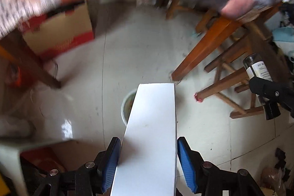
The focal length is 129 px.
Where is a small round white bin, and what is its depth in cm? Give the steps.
Pixel: (127, 106)
Opposite edges: (122, 120), (131, 91)
Span in pixels = sqrt((131 - 122)**2 + (120 - 91)**2) = 30 px
Real span ~ 11.3 cm
Distance = focal length * real span / span in pixels = 129 * 11.3 / 30 = 48.6 cm
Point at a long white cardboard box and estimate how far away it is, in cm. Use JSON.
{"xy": [148, 151], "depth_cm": 10.3}
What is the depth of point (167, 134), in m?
0.112
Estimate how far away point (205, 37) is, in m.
0.347
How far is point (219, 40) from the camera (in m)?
0.316
